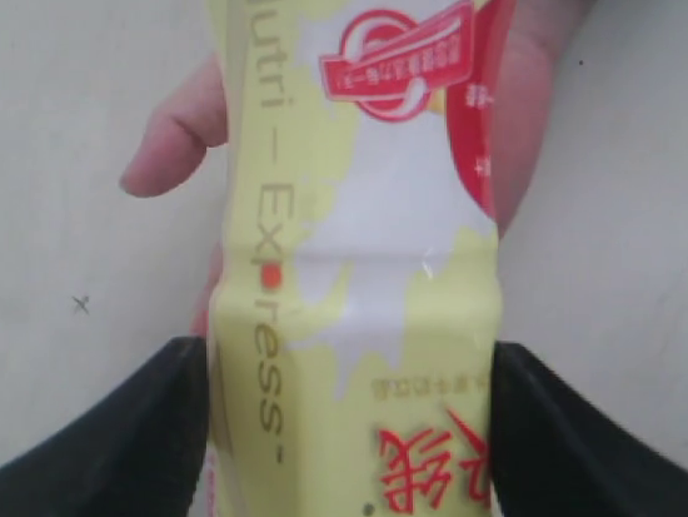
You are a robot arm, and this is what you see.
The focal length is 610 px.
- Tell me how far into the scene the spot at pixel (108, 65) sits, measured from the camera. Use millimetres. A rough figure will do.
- 252 millimeters
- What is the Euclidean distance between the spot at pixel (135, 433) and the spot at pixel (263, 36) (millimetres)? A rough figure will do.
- 59 millimeters
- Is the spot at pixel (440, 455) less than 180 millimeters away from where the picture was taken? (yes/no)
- yes
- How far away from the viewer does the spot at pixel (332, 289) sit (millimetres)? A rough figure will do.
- 90 millimeters
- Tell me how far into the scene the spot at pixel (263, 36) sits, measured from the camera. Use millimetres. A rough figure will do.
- 91 millimeters
